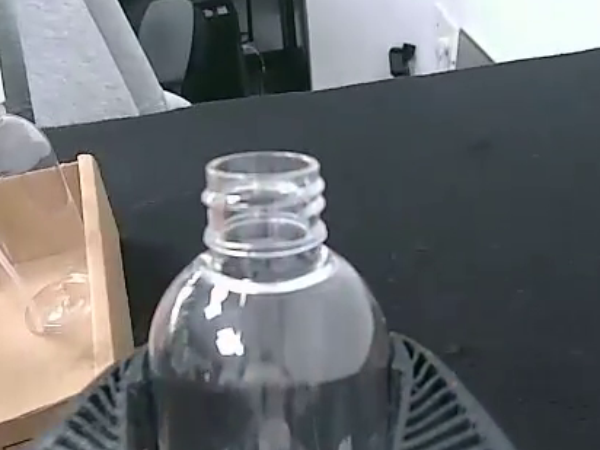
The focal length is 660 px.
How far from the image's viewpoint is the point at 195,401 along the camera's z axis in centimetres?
10.6

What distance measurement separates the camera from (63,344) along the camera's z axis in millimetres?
281

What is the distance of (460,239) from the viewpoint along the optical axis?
0.303 meters

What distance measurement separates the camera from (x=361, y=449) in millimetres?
111

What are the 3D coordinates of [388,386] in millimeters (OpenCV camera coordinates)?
(15, 28, 115)

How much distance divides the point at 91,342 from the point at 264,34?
3.444 feet

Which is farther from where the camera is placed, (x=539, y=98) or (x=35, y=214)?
(x=539, y=98)

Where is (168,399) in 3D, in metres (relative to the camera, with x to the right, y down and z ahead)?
(-0.022, 0.029, 0.109)

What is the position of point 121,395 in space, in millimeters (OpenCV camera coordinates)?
(-30, 28, 109)

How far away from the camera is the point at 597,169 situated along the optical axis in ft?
1.082

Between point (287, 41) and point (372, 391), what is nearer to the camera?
point (372, 391)

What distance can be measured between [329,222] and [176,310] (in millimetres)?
215

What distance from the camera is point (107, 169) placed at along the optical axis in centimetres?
38.7

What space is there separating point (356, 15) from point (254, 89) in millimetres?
230

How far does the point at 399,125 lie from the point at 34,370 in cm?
23.3

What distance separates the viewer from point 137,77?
1.730 ft

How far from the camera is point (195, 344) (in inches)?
4.20

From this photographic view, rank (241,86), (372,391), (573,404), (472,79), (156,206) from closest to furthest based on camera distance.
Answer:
1. (372,391)
2. (573,404)
3. (156,206)
4. (472,79)
5. (241,86)

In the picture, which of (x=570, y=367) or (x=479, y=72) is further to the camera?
(x=479, y=72)

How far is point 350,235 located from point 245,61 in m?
0.925

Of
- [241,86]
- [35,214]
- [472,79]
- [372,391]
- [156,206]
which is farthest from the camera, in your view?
[241,86]

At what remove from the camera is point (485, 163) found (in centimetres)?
34.5

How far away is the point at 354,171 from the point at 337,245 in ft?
0.200
